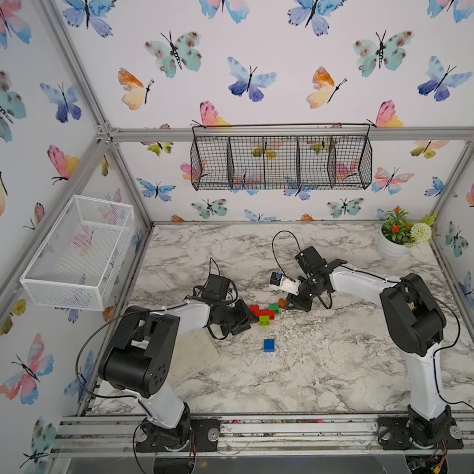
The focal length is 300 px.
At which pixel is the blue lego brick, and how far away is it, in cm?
(269, 344), 89.0 cm
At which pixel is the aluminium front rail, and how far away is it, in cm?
(72, 436), 76.4 cm
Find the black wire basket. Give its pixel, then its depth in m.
(242, 155), 0.992 m
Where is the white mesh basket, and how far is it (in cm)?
(83, 253), 88.5 cm
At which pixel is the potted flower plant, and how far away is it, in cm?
(397, 236), 100.7 cm
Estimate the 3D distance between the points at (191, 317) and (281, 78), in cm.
70.3
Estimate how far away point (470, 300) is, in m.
1.034
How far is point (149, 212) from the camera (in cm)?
122.7
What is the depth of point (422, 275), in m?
1.068
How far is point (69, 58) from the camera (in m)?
0.776
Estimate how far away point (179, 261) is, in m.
1.116
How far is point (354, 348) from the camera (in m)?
0.906
